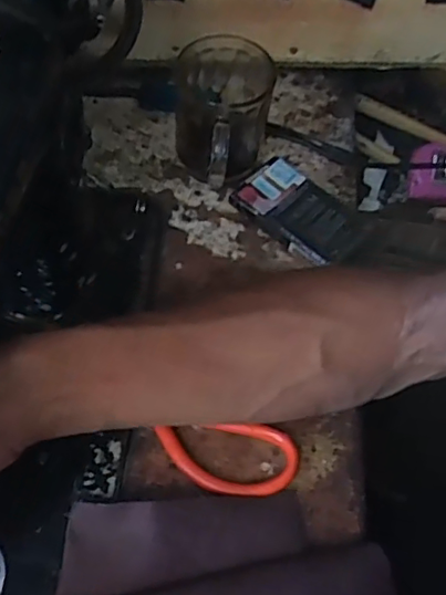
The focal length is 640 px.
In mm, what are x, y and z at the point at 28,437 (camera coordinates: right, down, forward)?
(-101, 73, 323)

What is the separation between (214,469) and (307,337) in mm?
108

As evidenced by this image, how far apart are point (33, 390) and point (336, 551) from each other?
0.647ft

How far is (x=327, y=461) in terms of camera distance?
40.3cm

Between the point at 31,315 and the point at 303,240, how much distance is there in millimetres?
202

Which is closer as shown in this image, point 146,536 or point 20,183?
point 20,183

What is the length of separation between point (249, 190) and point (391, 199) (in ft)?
0.77

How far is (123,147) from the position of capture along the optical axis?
52.2 cm

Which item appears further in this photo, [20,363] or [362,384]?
[362,384]

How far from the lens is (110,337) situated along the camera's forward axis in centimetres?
33.1

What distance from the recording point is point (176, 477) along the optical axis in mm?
390

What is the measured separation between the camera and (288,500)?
387 mm

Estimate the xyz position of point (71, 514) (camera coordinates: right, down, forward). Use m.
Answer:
(-0.089, 0.128, 0.364)

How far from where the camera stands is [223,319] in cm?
35.2

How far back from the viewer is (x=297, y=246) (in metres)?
0.47

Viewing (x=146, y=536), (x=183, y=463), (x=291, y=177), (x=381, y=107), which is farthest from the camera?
(x=381, y=107)

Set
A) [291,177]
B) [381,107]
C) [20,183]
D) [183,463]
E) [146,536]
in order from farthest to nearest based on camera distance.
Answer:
1. [381,107]
2. [291,177]
3. [183,463]
4. [146,536]
5. [20,183]

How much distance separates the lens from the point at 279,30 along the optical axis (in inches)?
21.06

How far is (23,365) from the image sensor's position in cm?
31.0

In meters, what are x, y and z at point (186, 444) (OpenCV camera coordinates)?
(-0.024, 0.094, 0.402)

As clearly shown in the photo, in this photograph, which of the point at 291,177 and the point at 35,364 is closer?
the point at 35,364

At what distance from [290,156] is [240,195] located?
0.242ft
